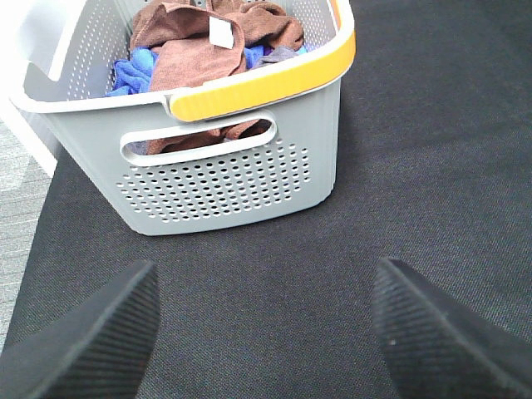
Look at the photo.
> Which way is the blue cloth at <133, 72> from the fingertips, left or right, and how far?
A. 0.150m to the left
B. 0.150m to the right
A
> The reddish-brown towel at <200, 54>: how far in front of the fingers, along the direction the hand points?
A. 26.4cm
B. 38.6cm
B
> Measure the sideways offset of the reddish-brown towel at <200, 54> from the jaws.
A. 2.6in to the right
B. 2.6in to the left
B
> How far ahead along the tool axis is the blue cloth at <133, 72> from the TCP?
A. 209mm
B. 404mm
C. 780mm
B
